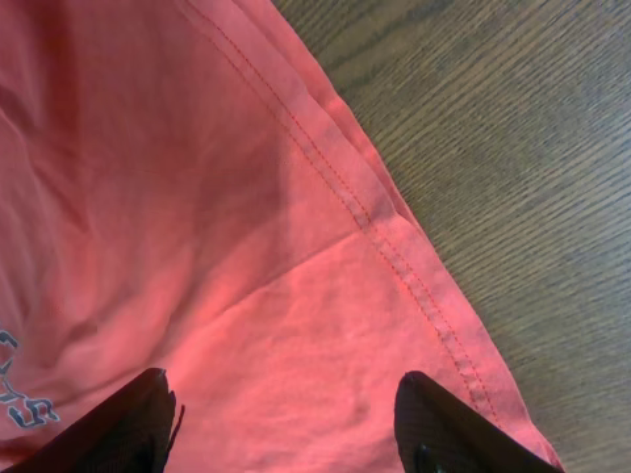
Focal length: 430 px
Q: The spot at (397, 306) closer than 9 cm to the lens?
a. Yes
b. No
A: b.
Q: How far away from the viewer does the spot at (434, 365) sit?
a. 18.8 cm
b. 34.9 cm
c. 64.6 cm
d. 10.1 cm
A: a.
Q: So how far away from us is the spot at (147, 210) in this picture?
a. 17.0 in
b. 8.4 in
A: b.
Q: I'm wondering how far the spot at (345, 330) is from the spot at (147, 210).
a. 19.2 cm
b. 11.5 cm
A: b.
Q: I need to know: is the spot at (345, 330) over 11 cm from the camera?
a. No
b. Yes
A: b.
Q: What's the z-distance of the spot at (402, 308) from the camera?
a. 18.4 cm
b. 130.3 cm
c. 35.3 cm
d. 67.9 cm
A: a.
